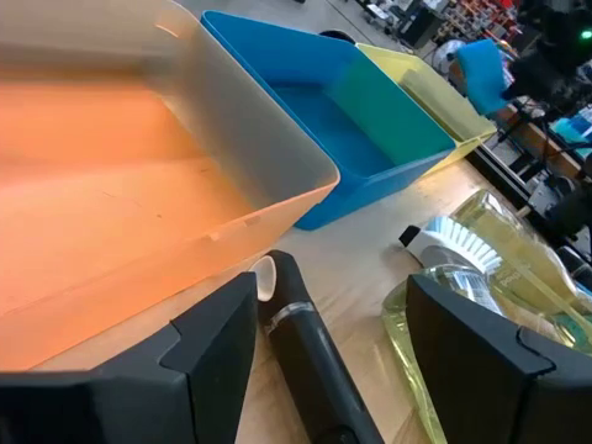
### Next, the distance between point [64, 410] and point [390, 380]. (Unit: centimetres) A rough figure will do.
25 centimetres

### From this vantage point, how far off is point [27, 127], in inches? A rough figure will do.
9 inches

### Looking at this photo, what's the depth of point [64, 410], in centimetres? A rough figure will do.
3 centimetres

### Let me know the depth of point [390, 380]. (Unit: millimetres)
257 millimetres

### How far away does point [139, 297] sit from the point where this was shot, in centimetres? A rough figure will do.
18 centimetres

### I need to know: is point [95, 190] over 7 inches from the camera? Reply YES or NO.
YES

